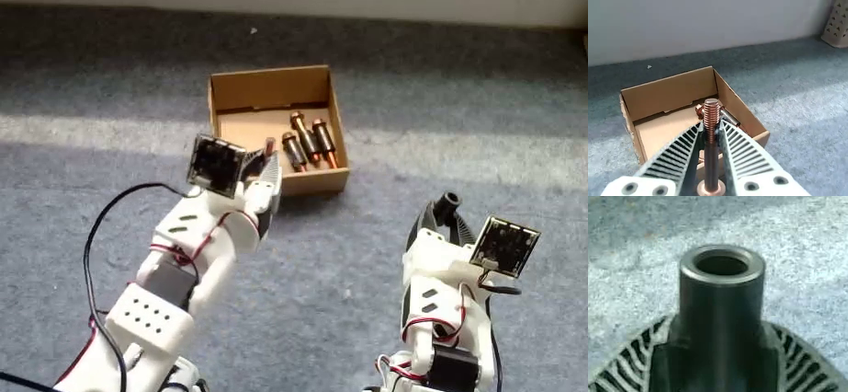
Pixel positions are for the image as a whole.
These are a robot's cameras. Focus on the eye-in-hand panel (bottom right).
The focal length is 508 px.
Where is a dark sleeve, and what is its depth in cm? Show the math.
Position in the image: (720, 324)
Edge pixels: (670, 330), (763, 330)
Apparent size = 763 - 670 = 93 px
Physical size ≈ 2.2 cm
Distance = focal length * physical size / apparent size = 508 * 2.2 / 93 = 12.0 cm
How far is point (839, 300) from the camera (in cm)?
26.4
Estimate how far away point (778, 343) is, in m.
0.12
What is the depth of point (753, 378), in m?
0.12
